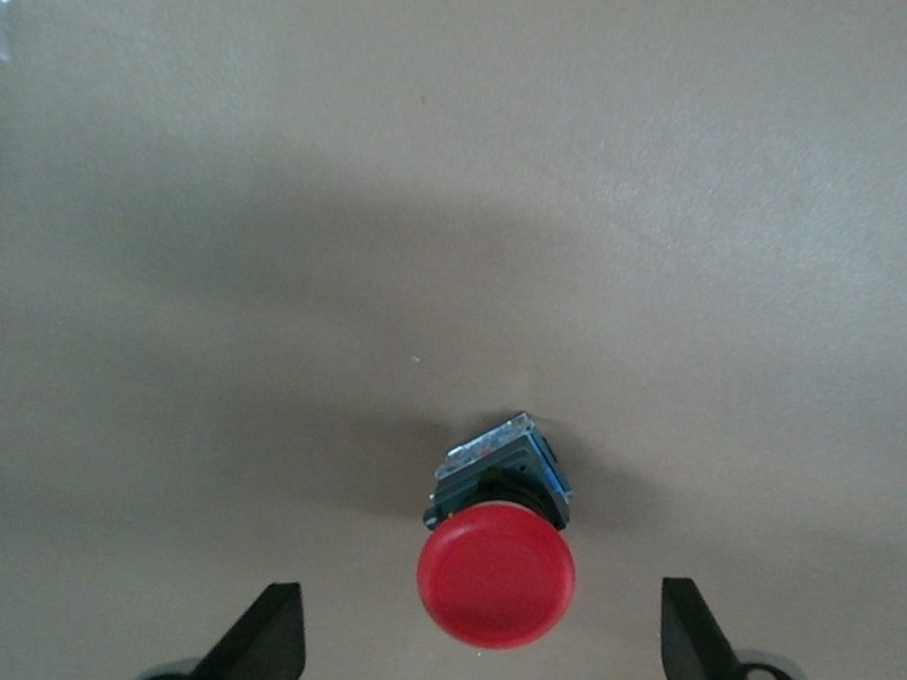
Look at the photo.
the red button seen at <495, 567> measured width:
37mm.
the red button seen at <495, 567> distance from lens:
149mm.
